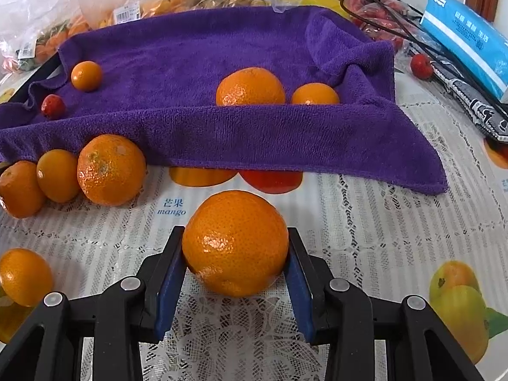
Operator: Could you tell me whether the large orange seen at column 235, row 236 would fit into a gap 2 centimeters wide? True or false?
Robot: False
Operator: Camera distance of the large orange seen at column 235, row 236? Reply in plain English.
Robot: Around 9.1 centimeters.
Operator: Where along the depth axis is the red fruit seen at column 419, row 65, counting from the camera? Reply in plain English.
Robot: Somewhere near 21.0 centimeters.
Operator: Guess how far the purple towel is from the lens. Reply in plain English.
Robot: 24.6 centimeters.
